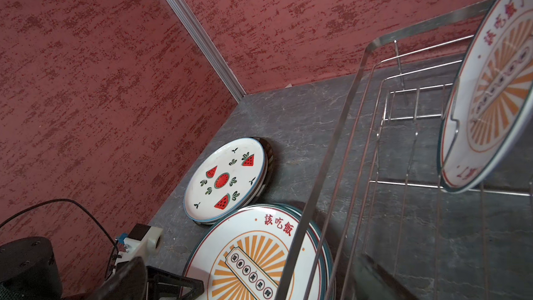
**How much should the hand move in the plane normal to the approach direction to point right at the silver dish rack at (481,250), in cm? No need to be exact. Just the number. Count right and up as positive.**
[22, -8]

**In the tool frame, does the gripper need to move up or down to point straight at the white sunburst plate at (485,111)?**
up

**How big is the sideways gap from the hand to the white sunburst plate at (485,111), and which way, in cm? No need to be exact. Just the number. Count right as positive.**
22

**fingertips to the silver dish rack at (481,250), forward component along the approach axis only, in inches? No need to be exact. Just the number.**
3

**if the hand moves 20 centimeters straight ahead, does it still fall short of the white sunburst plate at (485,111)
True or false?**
false

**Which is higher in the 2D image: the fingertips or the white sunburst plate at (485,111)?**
the white sunburst plate at (485,111)

